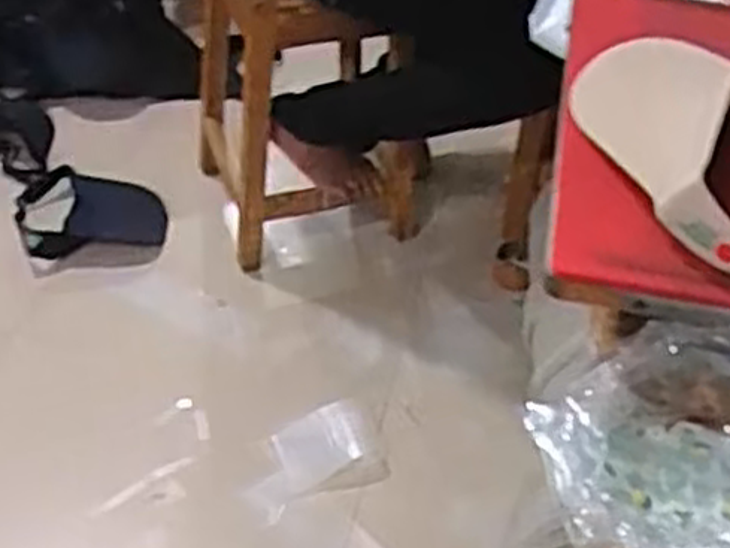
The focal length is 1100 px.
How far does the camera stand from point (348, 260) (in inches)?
76.83

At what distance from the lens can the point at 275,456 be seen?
5.263 ft

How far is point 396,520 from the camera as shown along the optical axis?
154.8 cm

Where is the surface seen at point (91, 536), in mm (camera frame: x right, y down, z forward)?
(-371, 358, 1555)

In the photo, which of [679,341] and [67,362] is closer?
[679,341]

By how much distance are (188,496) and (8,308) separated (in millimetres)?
517

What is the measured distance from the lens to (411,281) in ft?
6.328

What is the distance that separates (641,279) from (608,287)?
20 mm

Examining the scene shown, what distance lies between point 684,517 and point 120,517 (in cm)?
108.2

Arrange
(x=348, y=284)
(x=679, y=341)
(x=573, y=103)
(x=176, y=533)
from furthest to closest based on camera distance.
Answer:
1. (x=348, y=284)
2. (x=176, y=533)
3. (x=573, y=103)
4. (x=679, y=341)

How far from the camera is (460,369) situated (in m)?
1.741

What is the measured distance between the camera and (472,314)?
70.45 inches

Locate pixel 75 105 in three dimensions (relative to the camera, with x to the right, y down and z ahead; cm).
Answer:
(-57.2, -33.6, 222.3)

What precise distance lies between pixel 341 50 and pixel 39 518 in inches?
33.27

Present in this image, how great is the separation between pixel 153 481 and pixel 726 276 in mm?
1101

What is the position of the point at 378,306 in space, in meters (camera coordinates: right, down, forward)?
(0.024, 0.056, 1.900)

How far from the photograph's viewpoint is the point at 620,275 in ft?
2.135

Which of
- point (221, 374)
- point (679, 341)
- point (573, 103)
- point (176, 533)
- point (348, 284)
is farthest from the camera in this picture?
point (348, 284)

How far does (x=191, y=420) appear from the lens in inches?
66.03

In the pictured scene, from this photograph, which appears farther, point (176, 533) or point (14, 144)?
point (14, 144)

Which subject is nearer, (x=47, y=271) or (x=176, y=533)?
(x=176, y=533)

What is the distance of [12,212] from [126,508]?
63.9 centimetres

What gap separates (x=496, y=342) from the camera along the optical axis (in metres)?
1.746
